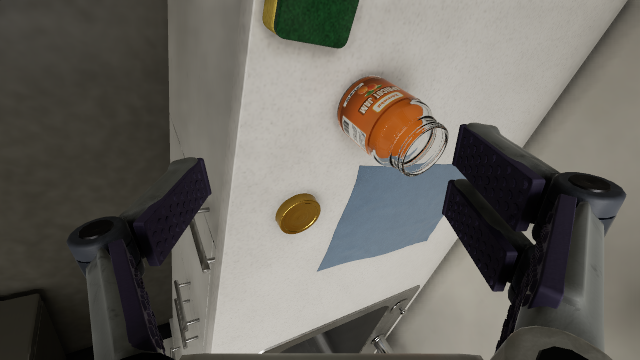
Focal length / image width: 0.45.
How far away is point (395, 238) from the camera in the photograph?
0.600 meters

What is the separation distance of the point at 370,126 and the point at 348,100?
45mm

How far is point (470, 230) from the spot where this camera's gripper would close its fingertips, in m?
0.060

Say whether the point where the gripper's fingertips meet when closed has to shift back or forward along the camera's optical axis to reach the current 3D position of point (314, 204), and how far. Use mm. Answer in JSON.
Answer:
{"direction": "forward", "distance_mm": 255}

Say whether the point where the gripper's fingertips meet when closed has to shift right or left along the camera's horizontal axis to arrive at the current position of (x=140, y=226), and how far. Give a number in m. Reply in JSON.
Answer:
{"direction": "left", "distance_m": 0.058}

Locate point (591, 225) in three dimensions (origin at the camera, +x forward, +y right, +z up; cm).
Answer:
(6.7, 6.1, -1.0)

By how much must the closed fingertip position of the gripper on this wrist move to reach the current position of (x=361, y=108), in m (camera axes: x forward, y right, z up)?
(0.162, 0.037, 0.069)

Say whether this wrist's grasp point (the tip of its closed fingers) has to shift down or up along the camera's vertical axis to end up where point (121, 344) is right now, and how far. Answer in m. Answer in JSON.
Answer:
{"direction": "down", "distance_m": 0.032}

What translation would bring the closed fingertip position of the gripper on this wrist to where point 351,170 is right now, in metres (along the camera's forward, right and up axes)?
(0.273, 0.039, 0.012)

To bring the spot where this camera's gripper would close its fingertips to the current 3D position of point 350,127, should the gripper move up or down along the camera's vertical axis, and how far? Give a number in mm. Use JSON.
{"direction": "up", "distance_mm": 54}

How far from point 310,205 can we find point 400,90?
0.580ft

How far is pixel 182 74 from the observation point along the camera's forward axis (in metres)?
0.721

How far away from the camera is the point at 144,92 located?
3.446 ft

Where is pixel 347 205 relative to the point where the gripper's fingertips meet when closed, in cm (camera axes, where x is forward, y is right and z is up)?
(31.6, 3.8, -3.8)

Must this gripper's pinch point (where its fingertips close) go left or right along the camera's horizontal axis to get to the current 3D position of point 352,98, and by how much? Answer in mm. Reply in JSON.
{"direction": "right", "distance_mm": 30}

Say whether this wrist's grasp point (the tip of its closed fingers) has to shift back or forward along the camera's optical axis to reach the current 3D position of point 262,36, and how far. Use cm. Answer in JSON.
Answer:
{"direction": "forward", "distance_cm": 11.4}

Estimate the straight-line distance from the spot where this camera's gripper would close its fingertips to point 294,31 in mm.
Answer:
145

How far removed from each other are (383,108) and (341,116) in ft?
0.182

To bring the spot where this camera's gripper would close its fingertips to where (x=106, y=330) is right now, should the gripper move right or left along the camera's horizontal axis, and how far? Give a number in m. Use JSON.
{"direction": "left", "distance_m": 0.048}

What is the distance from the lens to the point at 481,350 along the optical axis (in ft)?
2.499
